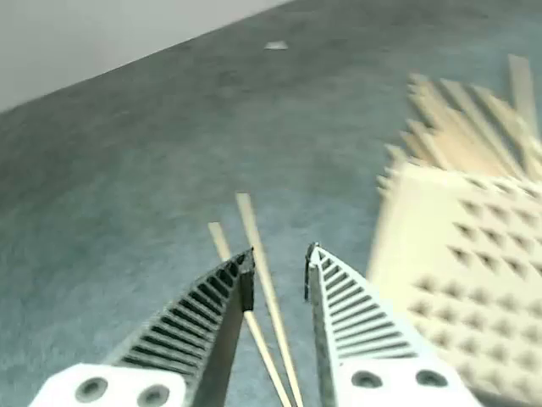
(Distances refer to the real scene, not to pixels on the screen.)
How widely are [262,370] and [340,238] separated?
0.407ft

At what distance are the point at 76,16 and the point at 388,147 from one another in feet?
1.022

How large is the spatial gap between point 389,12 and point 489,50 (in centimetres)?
9.5

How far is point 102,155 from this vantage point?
0.382m

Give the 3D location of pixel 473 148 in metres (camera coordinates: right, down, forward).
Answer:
(0.168, -0.045, 0.317)

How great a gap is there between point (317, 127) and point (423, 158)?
0.310ft

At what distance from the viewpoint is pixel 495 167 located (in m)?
0.310

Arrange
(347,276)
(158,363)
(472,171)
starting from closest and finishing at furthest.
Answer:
(158,363) < (347,276) < (472,171)

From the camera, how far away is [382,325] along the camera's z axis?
90mm

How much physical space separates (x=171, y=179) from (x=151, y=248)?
6.7cm

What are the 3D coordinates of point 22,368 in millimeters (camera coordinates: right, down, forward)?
(-227, 151, 350)

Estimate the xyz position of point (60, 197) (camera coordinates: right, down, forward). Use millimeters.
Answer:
(-207, -6, 381)

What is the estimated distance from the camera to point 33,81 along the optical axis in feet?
1.323

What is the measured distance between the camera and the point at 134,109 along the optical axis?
1.271 feet

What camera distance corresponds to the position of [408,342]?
8.5 cm

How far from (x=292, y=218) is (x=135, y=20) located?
0.248 metres

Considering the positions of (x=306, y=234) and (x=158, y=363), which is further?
(x=306, y=234)

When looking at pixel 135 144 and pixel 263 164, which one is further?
pixel 135 144

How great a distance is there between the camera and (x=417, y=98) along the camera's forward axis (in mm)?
336

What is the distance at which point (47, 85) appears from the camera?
1.351ft

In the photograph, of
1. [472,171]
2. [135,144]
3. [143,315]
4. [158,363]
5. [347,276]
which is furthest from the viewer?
[135,144]

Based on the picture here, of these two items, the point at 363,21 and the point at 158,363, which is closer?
the point at 158,363

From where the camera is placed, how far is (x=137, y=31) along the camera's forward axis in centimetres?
38.8
